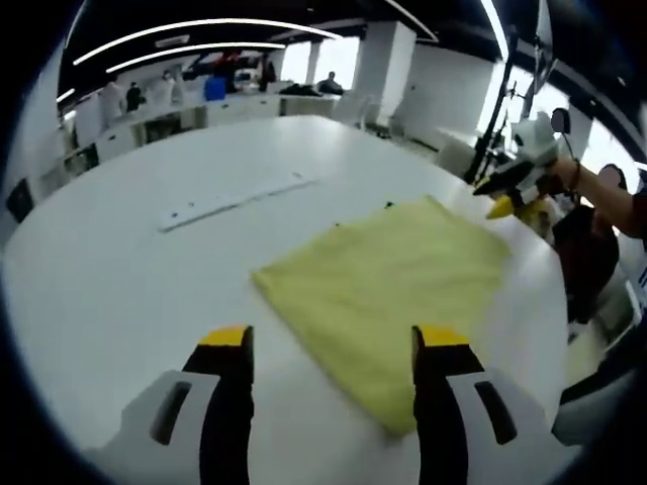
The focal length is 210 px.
Which one is farther, camera-wise: point 511,276 or point 408,307? Answer: point 511,276
depth check: point 353,120 beyond point 467,90? Reply YES or NO. Answer: NO
What's the range from the camera to point 212,232 (m)? Answer: 0.24 meters
Where along the depth axis is point 459,143, counting from the camera (m)? Answer: 1.59 meters
Could you estimate how far point 351,87 is from the camera (m)? Answer: 4.05 meters
Find the distance between point 408,307 and point 467,90. In m, please. Answer: 5.00 meters
